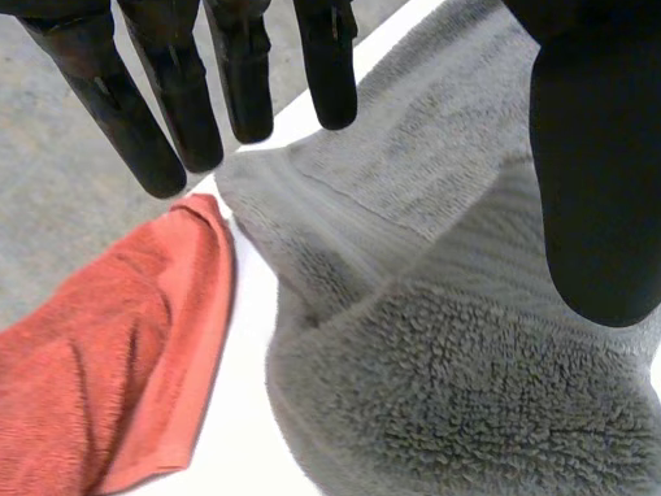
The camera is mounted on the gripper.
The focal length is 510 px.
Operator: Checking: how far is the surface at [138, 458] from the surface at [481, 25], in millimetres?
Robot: 342 millimetres
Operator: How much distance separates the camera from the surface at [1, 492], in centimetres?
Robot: 21.1 centimetres
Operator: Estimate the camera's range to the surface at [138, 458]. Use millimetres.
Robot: 231 millimetres
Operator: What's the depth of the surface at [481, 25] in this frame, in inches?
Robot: 14.1 inches
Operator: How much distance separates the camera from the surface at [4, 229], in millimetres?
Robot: 525 millimetres
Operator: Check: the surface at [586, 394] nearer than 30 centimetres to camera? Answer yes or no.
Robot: yes
